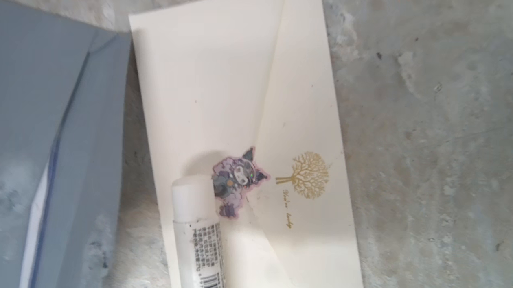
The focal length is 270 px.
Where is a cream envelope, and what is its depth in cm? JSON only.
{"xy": [234, 59], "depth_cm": 15.8}
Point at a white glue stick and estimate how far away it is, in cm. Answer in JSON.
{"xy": [196, 219], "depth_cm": 14.8}
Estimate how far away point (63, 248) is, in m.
0.174
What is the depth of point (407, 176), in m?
0.153
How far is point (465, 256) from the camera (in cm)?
15.1
